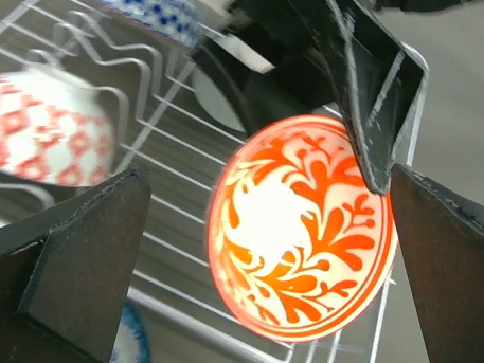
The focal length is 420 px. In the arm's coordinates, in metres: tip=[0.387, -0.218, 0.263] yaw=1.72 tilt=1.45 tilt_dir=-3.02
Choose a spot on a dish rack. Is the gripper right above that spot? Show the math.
Dish rack: at (13, 5)
Where the gripper would land: (228, 242)
Gap right in the image ≈ -0.214 m
Gap up in the image ≈ 0.258 m
Image right, in the arm's axes = (cos(yaw), sin(yaw)) = (cos(1.72), sin(1.72)) = (-0.149, 0.989)
Image up, in the arm's axes = (-sin(yaw), cos(yaw)) = (-0.989, -0.149)
Move = gap right × image right + gap up × image up = -0.214 × (-0.149, 0.989) + 0.258 × (-0.989, -0.149) = (-0.223, -0.250) m
New position = tip + move = (0.387, -0.218) + (-0.223, -0.250) = (0.164, -0.468) m
Length of the move = √((-0.223)² + (-0.250)²) = 0.335 m
Lined up (within 0.02 m)? 0.335 ≥ 0.02, so no
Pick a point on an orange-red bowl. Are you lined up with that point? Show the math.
Orange-red bowl: at (303, 243)
Where the gripper would land: (228, 242)
Gap right in the image ≈ 0.047 m
Gap up in the image ≈ 0.007 m
Image right, in the arm's axes = (cos(yaw), sin(yaw)) = (cos(1.72), sin(1.72)) = (-0.149, 0.989)
Image up, in the arm's axes = (-sin(yaw), cos(yaw)) = (-0.989, -0.149)
Move = gap right × image right + gap up × image up = 0.047 × (-0.149, 0.989) + 0.007 × (-0.989, -0.149) = (-0.014, 0.045) m
New position = tip + move = (0.387, -0.218) + (-0.014, 0.045) = (0.373, -0.173) m
Length of the move = √((-0.014)² + 0.045²) = 0.047 m
Lined up (within 0.02 m)? 0.047 ≥ 0.02, so no
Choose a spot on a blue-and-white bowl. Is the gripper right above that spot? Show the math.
Blue-and-white bowl: at (171, 16)
Where the gripper would land: (228, 242)
Gap right in the image ≈ -0.053 m
Gap up in the image ≈ 0.203 m
Image right, in the arm's axes = (cos(yaw), sin(yaw)) = (cos(1.72), sin(1.72)) = (-0.149, 0.989)
Image up, in the arm's axes = (-sin(yaw), cos(yaw)) = (-0.989, -0.149)
Move = gap right × image right + gap up × image up = -0.053 × (-0.149, 0.989) + 0.203 × (-0.989, -0.149) = (-0.193, -0.083) m
New position = tip + move = (0.387, -0.218) + (-0.193, -0.083) = (0.194, -0.301) m
Length of the move = √((-0.193)² + (-0.083)²) = 0.210 m
Lined up (within 0.02 m)? 0.210 ≥ 0.02, so no
